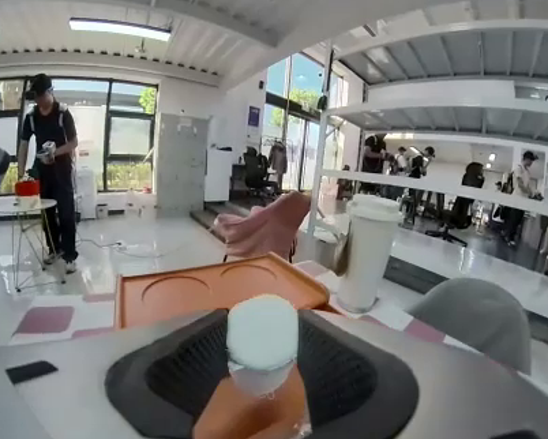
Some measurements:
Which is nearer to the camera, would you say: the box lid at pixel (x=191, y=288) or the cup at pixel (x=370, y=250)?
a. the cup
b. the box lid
b. the box lid
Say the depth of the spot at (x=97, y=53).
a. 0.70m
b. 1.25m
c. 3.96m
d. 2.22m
d. 2.22m
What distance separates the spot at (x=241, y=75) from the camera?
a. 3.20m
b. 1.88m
a. 3.20m
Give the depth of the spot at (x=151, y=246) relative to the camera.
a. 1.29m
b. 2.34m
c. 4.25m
b. 2.34m
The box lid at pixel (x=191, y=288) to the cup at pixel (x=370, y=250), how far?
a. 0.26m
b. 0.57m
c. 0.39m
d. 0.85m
a. 0.26m
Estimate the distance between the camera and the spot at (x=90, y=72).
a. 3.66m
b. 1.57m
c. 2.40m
c. 2.40m
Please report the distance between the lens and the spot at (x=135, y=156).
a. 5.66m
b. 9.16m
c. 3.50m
c. 3.50m
